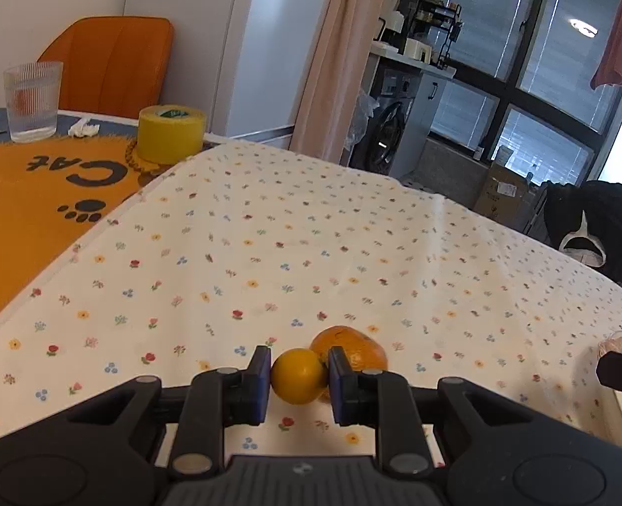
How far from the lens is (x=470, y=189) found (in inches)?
100.64

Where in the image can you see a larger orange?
[353,354]

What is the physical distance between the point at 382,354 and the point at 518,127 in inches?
110.33

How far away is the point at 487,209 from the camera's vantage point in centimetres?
229.9

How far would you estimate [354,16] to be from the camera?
0.994m

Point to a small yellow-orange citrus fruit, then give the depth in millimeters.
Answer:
[299, 376], 130 millimeters

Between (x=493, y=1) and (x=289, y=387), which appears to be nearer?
(x=289, y=387)

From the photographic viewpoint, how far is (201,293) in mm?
215

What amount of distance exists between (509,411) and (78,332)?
0.208 m

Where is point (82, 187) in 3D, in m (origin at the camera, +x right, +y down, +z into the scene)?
(-0.222, -0.067, 0.309)

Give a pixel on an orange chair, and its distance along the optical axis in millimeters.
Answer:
(116, 65), 812 millimeters

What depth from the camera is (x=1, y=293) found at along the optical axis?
182 millimetres

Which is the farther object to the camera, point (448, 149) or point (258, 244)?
point (448, 149)

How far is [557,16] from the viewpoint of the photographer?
5.875 ft

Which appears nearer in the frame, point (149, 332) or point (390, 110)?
point (149, 332)

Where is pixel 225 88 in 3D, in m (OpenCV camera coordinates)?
(-0.208, -0.407, 0.832)

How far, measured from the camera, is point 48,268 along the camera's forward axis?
0.667 feet

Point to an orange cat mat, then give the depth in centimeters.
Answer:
(7, 214), 24.5 centimeters

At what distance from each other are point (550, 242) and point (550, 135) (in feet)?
5.560

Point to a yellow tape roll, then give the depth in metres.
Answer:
(171,135), 0.369 metres

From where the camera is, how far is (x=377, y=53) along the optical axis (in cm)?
137.3

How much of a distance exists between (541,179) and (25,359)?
2.972 metres
